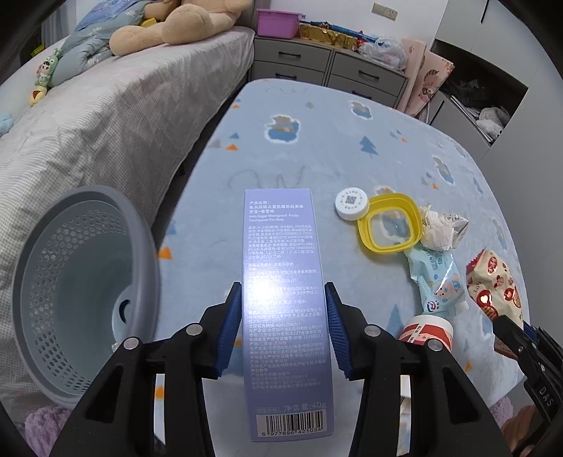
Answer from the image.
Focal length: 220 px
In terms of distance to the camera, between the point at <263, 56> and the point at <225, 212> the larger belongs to the point at <263, 56>.
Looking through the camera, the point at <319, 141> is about 0.31 m away.
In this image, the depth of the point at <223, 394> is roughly 0.14 m.
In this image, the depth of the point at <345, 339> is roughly 0.08 m.
